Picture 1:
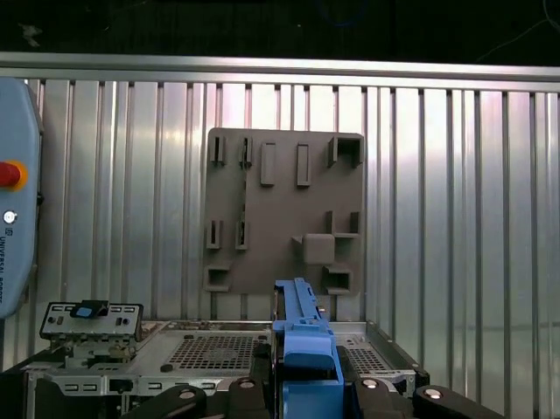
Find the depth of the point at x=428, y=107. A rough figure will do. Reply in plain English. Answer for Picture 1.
Maybe 19 in.
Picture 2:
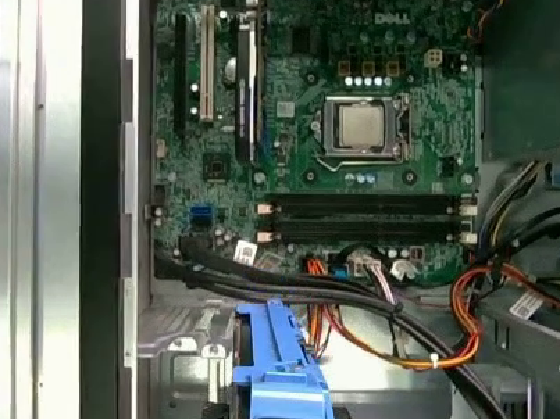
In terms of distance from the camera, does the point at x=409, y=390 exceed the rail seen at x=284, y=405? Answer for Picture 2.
yes
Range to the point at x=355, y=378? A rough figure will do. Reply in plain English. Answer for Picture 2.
Roughly 17 in from the viewpoint.
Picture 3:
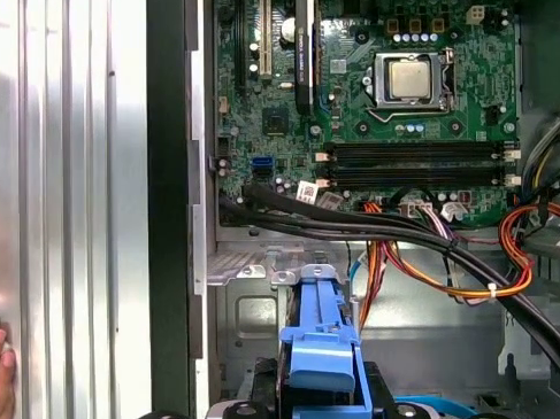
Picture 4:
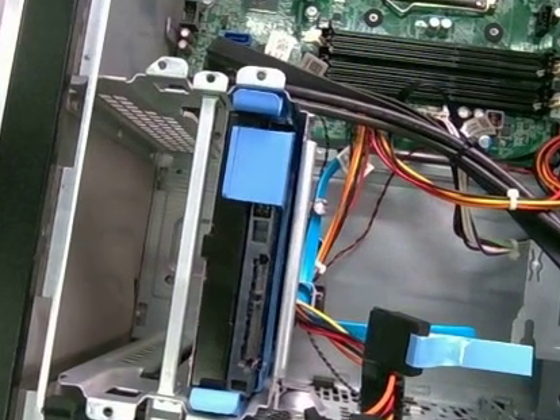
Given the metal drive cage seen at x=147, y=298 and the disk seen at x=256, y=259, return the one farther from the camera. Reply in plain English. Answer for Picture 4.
That would be the metal drive cage.
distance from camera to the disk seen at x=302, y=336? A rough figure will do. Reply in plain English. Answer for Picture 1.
Depth: 5 in.
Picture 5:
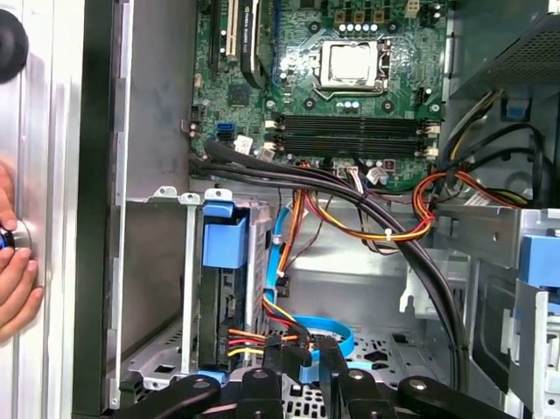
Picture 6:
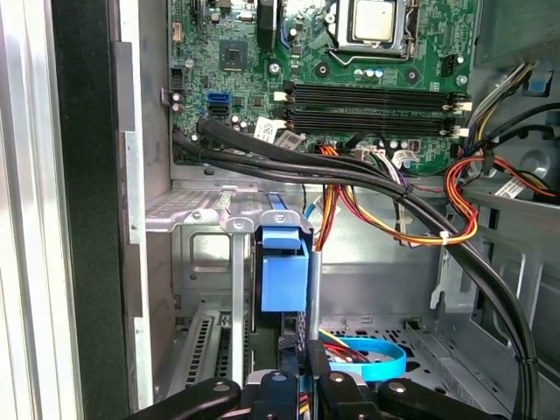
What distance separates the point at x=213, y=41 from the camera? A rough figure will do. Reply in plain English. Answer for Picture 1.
Around 51 in.
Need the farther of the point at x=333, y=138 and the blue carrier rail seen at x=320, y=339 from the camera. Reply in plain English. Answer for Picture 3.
It's the point at x=333, y=138.
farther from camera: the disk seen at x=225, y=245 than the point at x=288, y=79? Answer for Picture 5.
no
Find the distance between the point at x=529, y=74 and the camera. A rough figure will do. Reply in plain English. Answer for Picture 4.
It's 13 in away.
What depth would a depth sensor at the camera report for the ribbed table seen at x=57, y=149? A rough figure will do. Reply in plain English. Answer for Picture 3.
The ribbed table seen at x=57, y=149 sits about 16 in away.
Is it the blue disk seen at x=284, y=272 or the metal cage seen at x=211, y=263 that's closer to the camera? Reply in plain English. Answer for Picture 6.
The blue disk sits closer.
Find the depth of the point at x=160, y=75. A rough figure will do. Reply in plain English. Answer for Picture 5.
Around 12 in.
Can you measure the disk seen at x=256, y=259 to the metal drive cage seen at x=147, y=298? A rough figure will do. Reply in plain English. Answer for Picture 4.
Approximately 7 in.
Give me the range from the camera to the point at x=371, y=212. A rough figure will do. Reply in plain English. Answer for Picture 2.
Close to 16 in.
